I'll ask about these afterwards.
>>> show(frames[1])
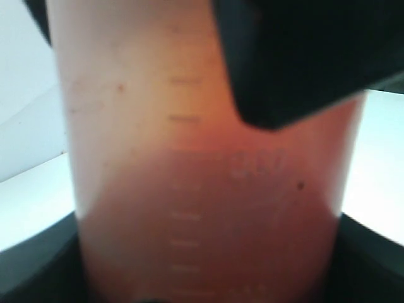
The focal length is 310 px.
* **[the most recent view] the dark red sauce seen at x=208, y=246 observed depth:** 71 mm
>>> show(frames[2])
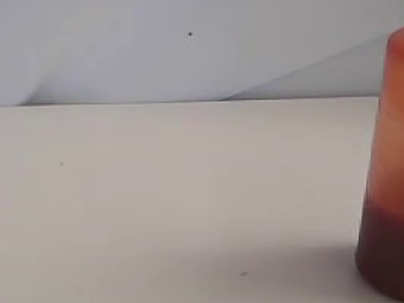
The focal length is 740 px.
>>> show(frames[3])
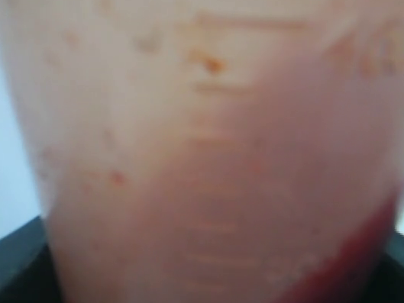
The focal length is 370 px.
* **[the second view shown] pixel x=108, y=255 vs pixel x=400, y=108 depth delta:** 83 mm
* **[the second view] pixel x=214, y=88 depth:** 736 mm
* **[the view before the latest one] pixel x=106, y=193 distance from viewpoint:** 575 mm
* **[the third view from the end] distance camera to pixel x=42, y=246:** 77 mm
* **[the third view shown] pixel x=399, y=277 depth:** 76 mm
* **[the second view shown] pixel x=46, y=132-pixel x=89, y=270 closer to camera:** pixel x=89, y=270
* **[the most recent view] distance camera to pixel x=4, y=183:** 409 mm
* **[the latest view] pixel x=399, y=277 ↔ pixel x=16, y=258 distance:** 75 mm
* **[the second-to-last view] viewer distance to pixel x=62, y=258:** 494 mm
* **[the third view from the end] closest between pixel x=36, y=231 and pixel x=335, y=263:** pixel x=335, y=263
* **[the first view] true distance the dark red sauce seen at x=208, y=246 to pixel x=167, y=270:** 12 mm
